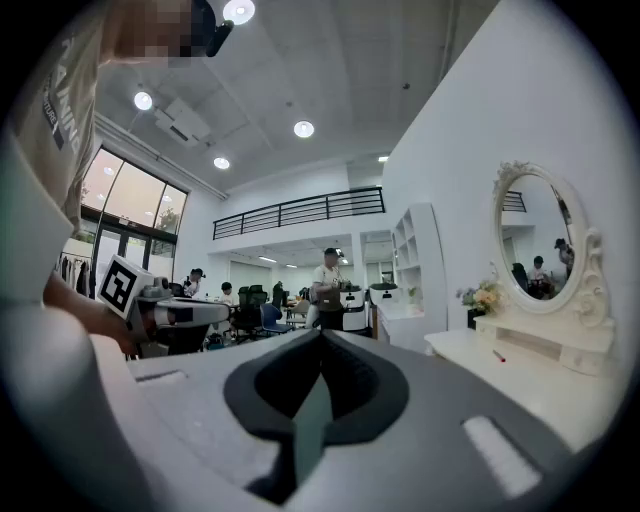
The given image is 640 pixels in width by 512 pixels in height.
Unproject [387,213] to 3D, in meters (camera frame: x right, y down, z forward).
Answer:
(2.061, -1.118, 4.147)

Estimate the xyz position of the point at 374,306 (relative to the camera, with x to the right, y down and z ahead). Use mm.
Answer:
(1137, 1102, 2810)

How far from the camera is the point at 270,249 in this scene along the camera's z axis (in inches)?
217.06

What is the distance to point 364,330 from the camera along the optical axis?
3.032 metres

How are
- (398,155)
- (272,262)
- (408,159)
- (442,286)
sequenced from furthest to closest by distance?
(272,262) → (398,155) → (408,159) → (442,286)

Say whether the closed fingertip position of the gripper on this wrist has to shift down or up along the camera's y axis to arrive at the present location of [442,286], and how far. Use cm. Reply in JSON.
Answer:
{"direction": "down", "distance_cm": 33.1}

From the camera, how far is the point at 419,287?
6.619 ft

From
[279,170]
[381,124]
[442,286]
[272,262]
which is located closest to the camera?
[442,286]

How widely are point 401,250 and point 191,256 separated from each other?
21.566ft

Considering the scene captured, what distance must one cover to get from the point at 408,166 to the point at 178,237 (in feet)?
22.462

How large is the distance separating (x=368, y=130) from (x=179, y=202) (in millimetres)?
7332

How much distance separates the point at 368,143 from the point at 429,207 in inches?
168.05

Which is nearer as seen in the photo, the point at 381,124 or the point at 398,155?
the point at 398,155

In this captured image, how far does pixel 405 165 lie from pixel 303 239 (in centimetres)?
337.2

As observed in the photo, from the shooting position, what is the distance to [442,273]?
137.7 cm

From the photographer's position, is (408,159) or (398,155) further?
(398,155)

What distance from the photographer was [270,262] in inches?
268.63

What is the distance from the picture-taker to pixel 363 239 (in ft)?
16.174

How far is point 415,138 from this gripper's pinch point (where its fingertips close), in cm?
258.7

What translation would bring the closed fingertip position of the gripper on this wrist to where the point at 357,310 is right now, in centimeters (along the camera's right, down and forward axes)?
(88.3, 124.5, 302.0)

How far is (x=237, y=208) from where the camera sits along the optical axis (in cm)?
577.4

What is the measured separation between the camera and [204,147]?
4097 millimetres

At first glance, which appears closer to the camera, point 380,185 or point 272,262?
point 380,185

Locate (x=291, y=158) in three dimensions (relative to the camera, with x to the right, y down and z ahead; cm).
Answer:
(-98.2, -351.3, 514.7)

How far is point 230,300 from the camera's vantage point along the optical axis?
3.384 m

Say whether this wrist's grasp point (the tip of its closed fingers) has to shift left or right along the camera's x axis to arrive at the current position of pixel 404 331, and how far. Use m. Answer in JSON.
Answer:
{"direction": "right", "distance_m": 0.942}

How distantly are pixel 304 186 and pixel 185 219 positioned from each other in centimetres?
466.1
